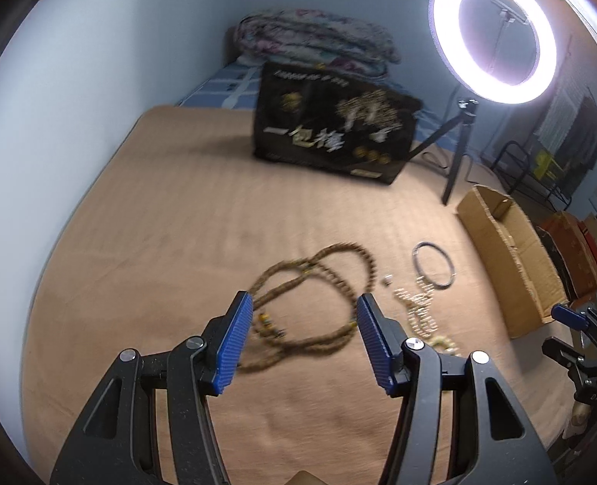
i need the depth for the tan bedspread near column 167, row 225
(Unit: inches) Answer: I'd say 9.2 in.
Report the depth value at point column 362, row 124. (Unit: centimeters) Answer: Roughly 29.5 cm.
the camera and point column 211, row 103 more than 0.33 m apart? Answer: Yep
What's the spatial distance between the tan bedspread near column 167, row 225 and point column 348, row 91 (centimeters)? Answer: Close to 28.1 cm.
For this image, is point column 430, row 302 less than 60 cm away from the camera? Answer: Yep
